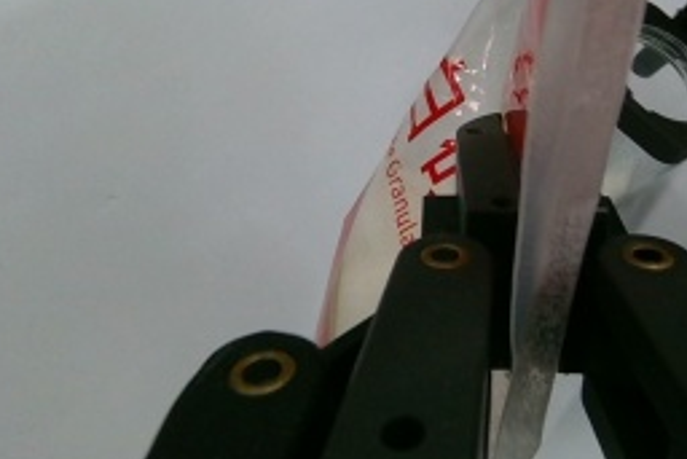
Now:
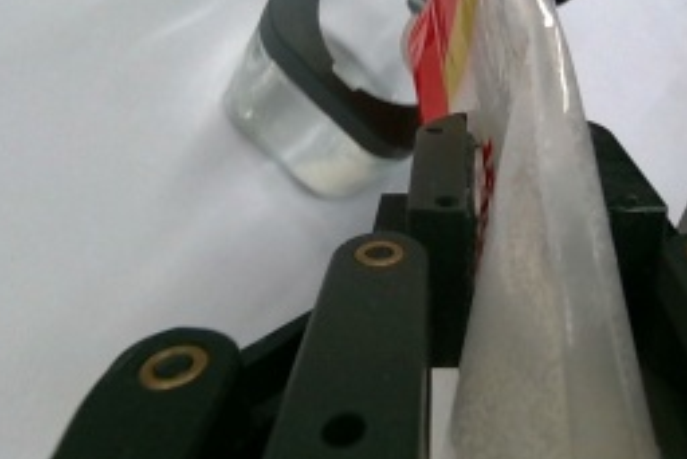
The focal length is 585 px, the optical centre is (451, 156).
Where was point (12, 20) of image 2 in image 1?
[382, 96]
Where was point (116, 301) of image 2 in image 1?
hidden
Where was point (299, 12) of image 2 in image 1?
hidden
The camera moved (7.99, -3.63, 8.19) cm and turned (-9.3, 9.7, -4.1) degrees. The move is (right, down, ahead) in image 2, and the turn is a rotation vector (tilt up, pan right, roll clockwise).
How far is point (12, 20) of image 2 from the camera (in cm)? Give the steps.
In image 1: (382, 96)
Lens distortion: small
With the camera's turn undone = (382, 96) rotated by (9.3, -9.7, 4.1) degrees = (283, -15)
Shift in x = 283 - 12 = 271 px
Pixels from centre = 283 - 451 = -168 px
Depth = (focal length · move right - pixels from centre · move ahead) / shift = (585 · 7.99 - (-168) · 8.19) / 271 = (4674.15 - (-1375.92)) / 271 = 6050.07 / 271 = 22.3 cm
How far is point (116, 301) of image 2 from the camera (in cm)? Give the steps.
In image 1: hidden, so can't triangulate
Depth ≈ 21.1 cm
